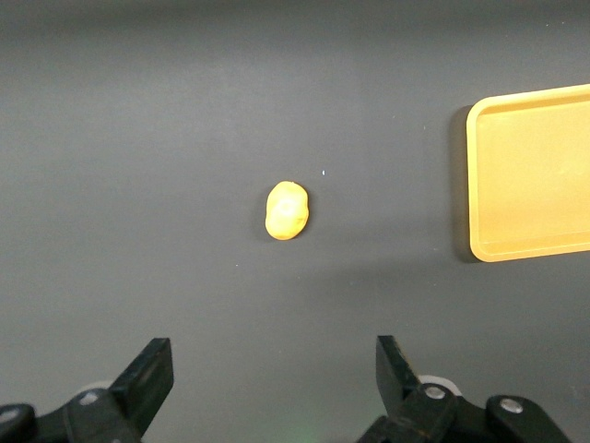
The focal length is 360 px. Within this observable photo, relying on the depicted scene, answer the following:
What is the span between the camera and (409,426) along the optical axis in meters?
0.085

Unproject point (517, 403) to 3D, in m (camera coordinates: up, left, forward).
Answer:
(-0.048, -0.059, 0.096)

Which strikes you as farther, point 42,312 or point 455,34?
point 42,312

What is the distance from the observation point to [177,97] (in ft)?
1.875

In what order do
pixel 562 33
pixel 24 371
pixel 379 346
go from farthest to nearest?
pixel 24 371 > pixel 562 33 > pixel 379 346

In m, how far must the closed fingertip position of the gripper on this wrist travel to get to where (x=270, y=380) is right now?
0.551

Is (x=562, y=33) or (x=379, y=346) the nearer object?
(x=379, y=346)

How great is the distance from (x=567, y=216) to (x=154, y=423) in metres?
0.838

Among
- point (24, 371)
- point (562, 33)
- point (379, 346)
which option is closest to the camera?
point (379, 346)

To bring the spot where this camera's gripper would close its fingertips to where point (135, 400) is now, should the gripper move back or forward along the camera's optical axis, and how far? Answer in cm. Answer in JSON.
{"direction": "back", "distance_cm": 4.7}

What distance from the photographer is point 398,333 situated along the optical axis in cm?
64.6

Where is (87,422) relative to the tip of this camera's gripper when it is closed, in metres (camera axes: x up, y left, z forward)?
(0.010, 0.045, -0.071)

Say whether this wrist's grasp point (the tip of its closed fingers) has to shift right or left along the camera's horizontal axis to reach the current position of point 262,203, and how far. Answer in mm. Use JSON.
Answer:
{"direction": "left", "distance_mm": 50}

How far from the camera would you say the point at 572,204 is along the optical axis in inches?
23.45

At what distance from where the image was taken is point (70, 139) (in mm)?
585

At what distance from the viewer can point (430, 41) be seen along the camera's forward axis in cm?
55.4

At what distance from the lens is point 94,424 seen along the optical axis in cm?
9.2

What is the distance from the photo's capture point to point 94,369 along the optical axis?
0.663 m

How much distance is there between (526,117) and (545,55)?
96 millimetres

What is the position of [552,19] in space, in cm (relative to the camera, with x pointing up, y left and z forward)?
(31.6, -39.2, 54.7)

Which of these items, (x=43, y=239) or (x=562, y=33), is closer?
(x=562, y=33)

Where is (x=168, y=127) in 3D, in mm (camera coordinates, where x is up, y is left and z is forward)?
(159, 211, 580)

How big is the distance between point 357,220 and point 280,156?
16.7 centimetres

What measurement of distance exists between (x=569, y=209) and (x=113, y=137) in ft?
2.524

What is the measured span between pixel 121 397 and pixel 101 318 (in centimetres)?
62.1

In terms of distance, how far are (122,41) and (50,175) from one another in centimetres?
25.2

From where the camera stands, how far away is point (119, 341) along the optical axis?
652 millimetres
